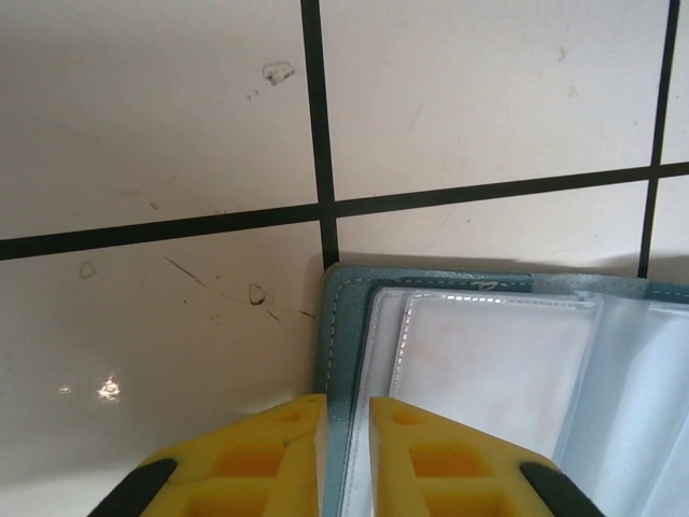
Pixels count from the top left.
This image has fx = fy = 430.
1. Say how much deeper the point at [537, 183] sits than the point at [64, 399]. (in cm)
It's 2.2 cm farther away.
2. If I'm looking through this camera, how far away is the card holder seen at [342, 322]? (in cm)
Looks like 10.2 cm.
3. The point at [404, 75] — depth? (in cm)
Approximately 9.6 cm.
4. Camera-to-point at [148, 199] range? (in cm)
Roughly 8.7 cm.
